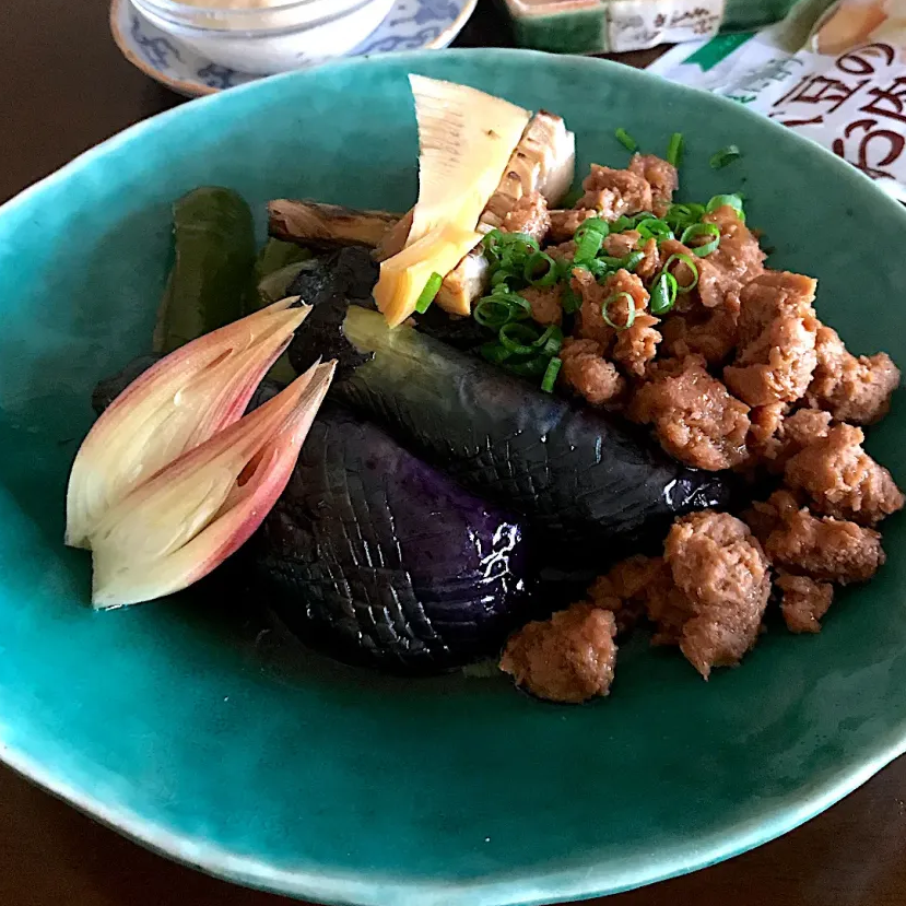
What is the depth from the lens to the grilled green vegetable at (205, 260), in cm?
33.2
